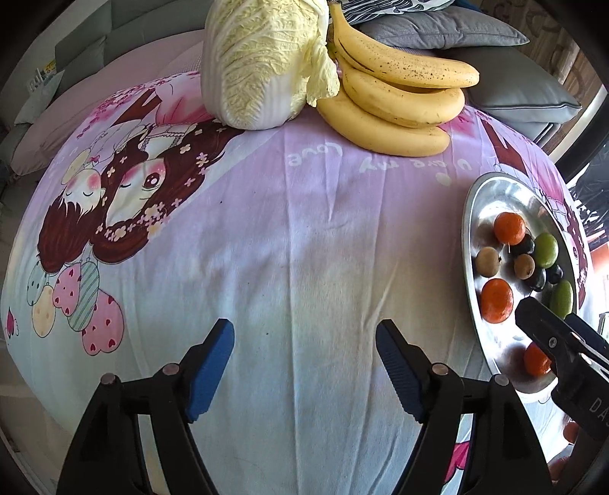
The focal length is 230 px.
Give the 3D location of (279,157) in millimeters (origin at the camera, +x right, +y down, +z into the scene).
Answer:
(-22, -96, 200)

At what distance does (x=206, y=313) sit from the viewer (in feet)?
0.513

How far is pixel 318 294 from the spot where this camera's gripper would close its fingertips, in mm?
37

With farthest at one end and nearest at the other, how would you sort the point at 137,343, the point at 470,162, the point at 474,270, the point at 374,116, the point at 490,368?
the point at 470,162, the point at 374,116, the point at 474,270, the point at 137,343, the point at 490,368

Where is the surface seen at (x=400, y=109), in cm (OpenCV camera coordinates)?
(8.9, -14.0, 16.8)

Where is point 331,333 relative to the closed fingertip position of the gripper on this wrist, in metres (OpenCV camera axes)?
(0.019, 0.015, 0.024)

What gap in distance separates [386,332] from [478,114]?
43.7 centimetres

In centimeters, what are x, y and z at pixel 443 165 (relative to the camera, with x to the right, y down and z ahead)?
(15.6, -10.6, 20.9)

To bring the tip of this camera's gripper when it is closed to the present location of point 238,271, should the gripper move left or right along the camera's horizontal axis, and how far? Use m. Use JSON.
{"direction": "left", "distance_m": 0.048}

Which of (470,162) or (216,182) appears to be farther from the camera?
(470,162)

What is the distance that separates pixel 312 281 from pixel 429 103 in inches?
8.17

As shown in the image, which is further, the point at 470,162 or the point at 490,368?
the point at 470,162

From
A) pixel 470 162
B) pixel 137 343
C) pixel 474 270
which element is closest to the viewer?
pixel 137 343

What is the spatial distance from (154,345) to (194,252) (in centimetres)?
8.2

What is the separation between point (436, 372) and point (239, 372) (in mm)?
124

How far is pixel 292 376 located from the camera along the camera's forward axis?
14.3 centimetres

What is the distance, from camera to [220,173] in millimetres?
197

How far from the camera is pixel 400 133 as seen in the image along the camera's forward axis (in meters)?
0.193

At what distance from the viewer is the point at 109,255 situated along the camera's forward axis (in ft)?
0.557

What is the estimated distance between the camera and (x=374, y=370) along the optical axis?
14.4 centimetres

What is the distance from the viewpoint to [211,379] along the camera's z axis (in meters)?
0.079

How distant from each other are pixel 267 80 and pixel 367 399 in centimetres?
24.7

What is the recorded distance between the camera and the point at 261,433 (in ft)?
0.418

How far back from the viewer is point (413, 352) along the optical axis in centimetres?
8.2

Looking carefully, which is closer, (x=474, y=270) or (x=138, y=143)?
(x=474, y=270)

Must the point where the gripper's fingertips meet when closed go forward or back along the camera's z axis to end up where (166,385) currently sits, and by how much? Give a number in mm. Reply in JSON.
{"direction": "back", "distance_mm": 69}

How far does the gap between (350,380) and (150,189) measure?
249mm
